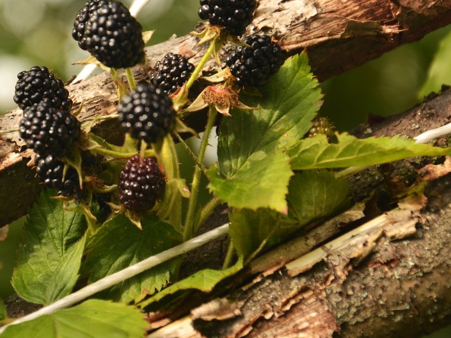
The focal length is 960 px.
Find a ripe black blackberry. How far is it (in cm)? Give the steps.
Location: (109, 33)
Endpoints: (82, 8), (140, 60)
Size in pixels = √((140 − 82)² + (60 − 8)²) = 78 px
True size ≈ 1.9 cm
Depth = focal length × true size / size in pixels = 960 × 1.9 / 78 = 23.4 cm
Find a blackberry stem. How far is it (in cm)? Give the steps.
Location: (198, 176)
Endpoints: (186, 239), (213, 105)
Size in pixels = √((213 − 186)² + (239 − 105)²) = 137 px
True size ≈ 3.5 cm
Depth = focal length × true size / size in pixels = 960 × 3.5 / 137 = 24.5 cm
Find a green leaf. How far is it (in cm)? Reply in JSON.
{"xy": [364, 152], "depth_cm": 23.1}
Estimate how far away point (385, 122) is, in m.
0.282
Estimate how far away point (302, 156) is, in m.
0.237
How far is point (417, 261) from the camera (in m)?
0.236
